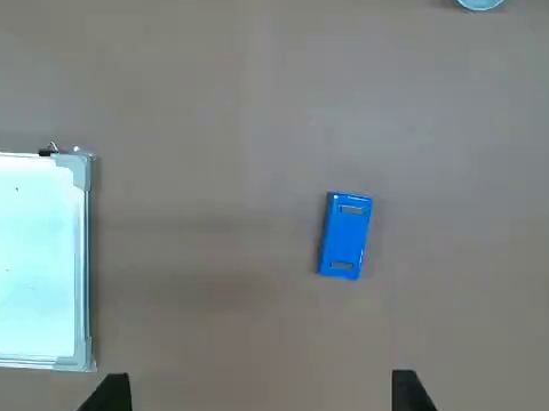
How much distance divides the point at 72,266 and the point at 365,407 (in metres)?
0.448

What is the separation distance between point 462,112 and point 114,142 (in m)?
0.458

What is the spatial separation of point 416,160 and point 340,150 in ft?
0.335

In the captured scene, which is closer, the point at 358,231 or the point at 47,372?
the point at 358,231

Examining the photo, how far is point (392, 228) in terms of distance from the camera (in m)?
0.588

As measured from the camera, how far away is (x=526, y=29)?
560mm

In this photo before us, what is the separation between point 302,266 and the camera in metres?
0.598

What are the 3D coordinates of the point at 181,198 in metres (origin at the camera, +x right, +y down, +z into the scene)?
(-0.124, -0.010, 0.597)

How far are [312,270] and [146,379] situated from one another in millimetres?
281

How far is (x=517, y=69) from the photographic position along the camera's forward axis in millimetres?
564

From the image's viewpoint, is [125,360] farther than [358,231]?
Yes

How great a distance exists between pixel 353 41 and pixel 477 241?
31.1 cm

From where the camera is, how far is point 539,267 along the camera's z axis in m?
0.584

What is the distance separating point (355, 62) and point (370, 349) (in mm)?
388

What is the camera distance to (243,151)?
0.588 metres

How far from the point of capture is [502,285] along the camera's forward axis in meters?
0.588

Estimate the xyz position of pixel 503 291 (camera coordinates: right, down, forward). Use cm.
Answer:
(31.4, 11.8, 58.9)

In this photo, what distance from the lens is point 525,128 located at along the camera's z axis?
570 millimetres

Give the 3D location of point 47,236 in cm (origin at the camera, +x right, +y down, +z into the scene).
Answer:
(-30.3, 4.2, 59.9)

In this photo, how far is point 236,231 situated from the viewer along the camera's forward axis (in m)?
0.597
